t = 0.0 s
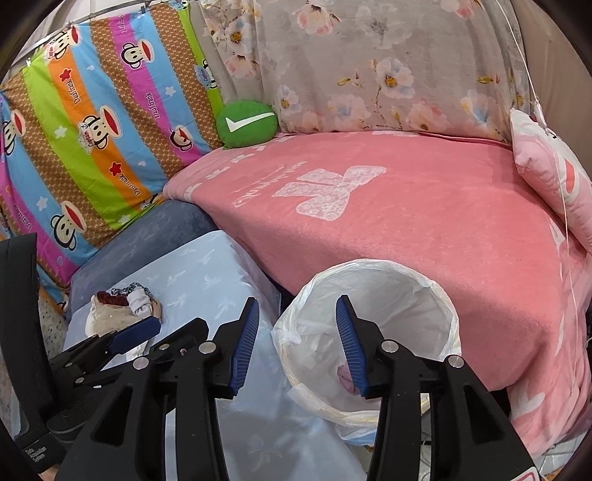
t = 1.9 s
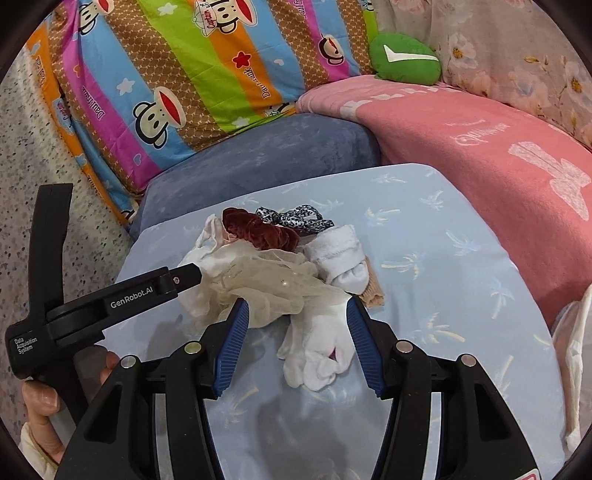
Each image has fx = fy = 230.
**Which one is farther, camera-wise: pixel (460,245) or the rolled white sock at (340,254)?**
pixel (460,245)

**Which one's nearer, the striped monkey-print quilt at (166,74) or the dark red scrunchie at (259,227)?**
the dark red scrunchie

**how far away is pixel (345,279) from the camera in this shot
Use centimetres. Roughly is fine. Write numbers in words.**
twenty centimetres

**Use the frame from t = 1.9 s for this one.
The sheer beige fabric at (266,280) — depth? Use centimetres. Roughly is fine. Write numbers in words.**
sixteen centimetres

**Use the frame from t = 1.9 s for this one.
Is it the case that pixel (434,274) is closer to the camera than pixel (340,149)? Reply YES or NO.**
YES

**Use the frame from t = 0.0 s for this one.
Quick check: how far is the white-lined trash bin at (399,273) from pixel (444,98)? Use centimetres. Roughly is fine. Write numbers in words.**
seventy-one centimetres

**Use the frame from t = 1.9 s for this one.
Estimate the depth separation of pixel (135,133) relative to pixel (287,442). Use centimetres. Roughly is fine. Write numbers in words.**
forty-three centimetres

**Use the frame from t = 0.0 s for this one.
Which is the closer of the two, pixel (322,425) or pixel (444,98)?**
pixel (322,425)

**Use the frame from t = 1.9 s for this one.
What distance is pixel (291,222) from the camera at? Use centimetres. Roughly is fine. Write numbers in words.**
twenty-four centimetres

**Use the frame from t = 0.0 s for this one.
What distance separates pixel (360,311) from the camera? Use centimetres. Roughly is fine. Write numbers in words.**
forty-two centimetres

